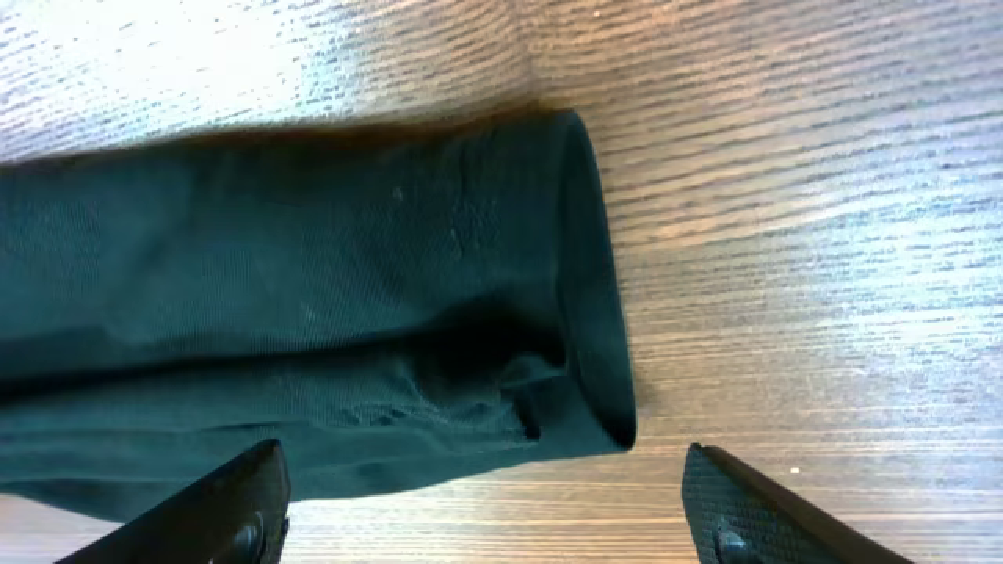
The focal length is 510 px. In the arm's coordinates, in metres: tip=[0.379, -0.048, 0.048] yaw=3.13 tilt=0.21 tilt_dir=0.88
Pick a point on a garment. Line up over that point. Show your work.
Garment: pixel (311, 292)
Going straight down, the gripper lands at: (521, 314)
Offset right in the picture ≈ -0.057 m
Offset up in the picture ≈ 0.001 m
Picture right, in the arm's axes = (cos(yaw), sin(yaw)) = (cos(3.13), sin(3.13)) = (-1.000, 0.012)
Picture up, in the arm's axes = (-sin(yaw), cos(yaw)) = (-0.012, -1.000)
Move = offset right × picture right + offset up × picture up = -0.057 × (-1.000, 0.012) + 0.001 × (-0.012, -1.000) = (0.057, -0.002) m
New position = tip + move = (0.379, -0.048) + (0.057, -0.002) = (0.436, -0.050) m
Distance to move = √(0.057² + (-0.002)²) = 0.057 m
Lined up before moving (within 0.02 m)? 0.057 ≥ 0.02, so no
